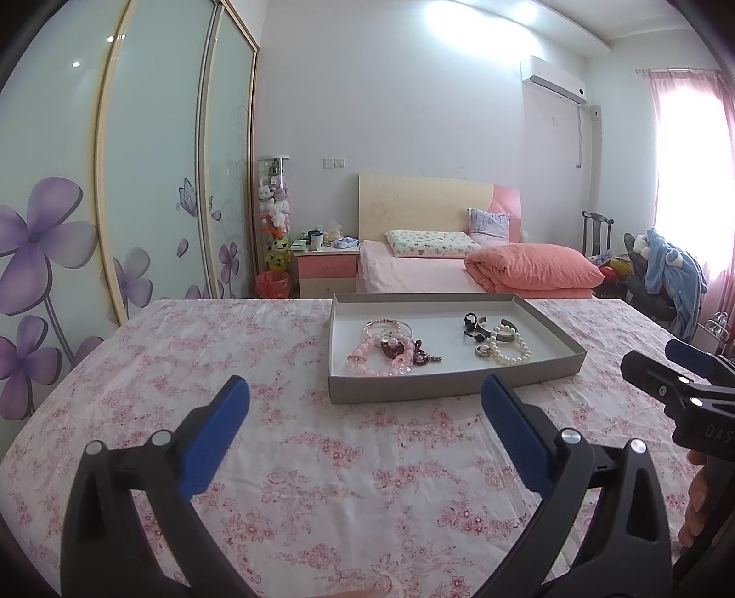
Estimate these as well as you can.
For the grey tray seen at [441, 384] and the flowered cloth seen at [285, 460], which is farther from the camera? grey tray
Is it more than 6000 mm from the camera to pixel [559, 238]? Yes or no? no
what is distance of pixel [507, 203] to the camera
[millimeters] 2221
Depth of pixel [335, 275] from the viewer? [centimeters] 206.1
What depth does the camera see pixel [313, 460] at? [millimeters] 204
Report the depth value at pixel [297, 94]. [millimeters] 1802
